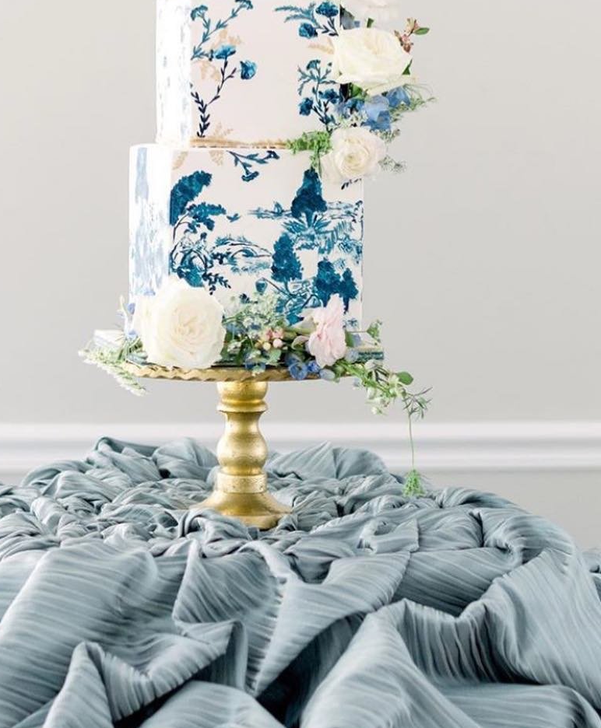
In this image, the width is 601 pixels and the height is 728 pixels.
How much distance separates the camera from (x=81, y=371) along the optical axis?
2.66m

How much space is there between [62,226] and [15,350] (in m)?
0.23

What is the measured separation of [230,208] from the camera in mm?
1632

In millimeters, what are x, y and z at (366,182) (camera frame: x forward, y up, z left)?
(2600, 306, -110)

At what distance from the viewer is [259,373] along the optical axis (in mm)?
1641

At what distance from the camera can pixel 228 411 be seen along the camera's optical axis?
1.73m

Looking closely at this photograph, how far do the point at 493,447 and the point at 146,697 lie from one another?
1521 mm

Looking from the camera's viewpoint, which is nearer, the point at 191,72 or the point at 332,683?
the point at 332,683

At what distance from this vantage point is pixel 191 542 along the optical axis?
150cm

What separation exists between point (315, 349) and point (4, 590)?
0.42 m

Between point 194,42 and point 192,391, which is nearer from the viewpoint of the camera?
point 194,42

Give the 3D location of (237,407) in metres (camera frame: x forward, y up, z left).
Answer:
(1.72, -0.05, 0.07)

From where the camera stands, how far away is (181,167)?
163 centimetres

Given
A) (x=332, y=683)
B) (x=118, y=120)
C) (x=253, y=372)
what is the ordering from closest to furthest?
(x=332, y=683) < (x=253, y=372) < (x=118, y=120)

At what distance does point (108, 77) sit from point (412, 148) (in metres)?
0.54

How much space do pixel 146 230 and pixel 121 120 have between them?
968 millimetres

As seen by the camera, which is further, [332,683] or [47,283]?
[47,283]

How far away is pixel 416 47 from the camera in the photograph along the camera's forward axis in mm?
2680

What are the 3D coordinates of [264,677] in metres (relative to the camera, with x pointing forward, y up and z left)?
(1.34, -0.27, 0.03)

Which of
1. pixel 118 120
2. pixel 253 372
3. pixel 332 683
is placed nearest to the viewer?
pixel 332 683

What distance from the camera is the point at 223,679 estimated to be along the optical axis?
4.48ft

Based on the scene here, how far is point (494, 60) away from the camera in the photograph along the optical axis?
2705 millimetres

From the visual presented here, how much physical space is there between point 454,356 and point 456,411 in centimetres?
10
